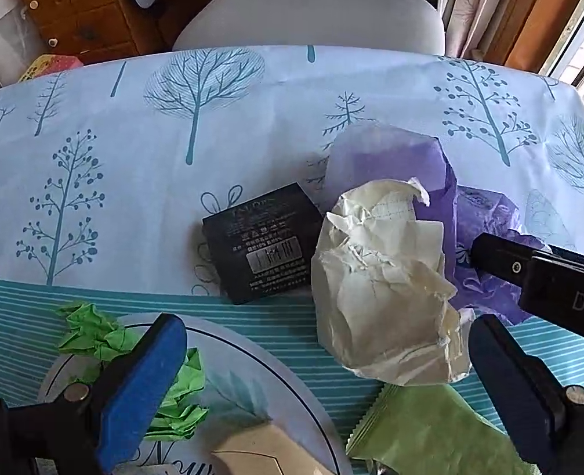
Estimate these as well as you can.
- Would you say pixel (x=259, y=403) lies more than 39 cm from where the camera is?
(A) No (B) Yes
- A
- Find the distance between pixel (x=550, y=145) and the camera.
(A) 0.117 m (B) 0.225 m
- B
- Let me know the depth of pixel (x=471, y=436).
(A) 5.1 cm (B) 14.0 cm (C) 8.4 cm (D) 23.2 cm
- B
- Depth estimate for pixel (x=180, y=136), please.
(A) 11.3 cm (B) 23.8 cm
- B
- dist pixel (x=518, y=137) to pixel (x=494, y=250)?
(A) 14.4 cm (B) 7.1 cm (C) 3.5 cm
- A
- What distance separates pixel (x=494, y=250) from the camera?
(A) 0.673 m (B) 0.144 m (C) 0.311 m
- B
